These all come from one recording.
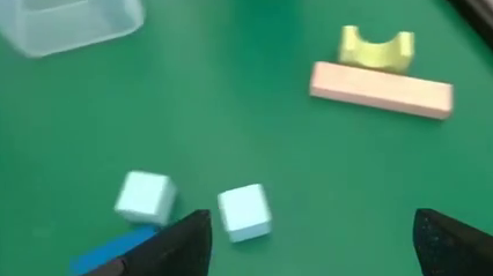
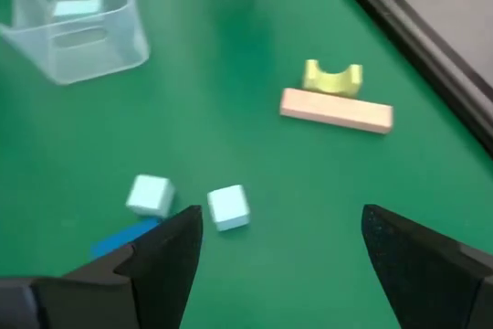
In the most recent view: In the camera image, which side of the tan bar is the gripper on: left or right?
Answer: Left
